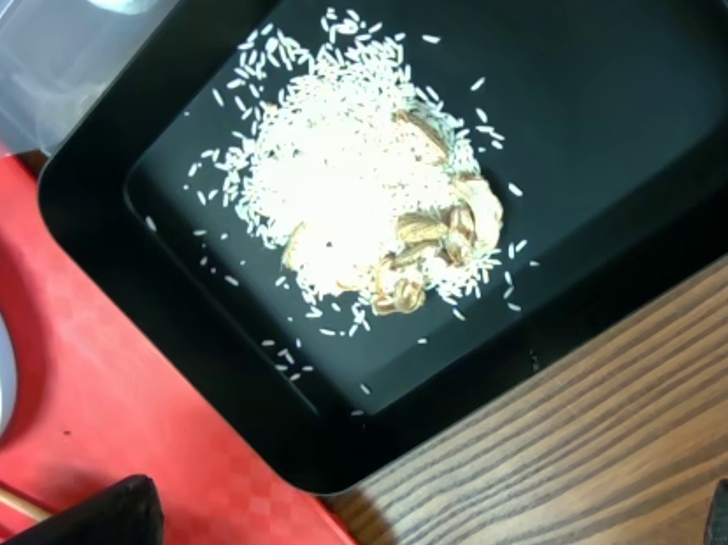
fingers to the red tray seen at <113, 421> forward along the approach axis (cm)	18.7
hand lateral shift for the black tray seen at <681, 99> (cm; positive means right)	9.4
forward reach from the jaw tips to the black tray seen at <681, 99> (cm)	15.7
the red tray seen at <113, 421> lateral offset from jaws (cm; positive means right)	-18.1
Cam-frame gripper up/down to face the black tray seen at <681, 99>	up
